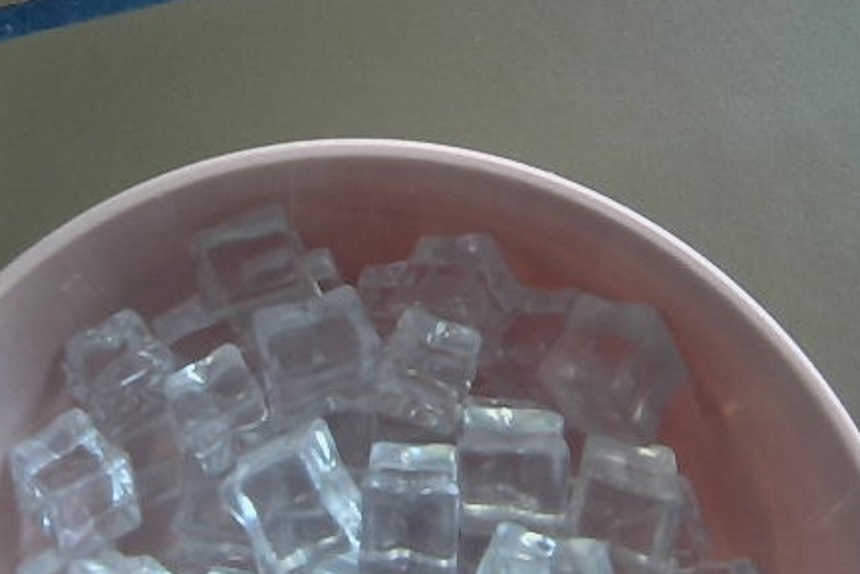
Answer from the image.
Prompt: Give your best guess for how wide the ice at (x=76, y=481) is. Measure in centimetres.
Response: ~2.7 cm.

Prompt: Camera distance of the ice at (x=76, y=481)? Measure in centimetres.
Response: ~20.6 cm.

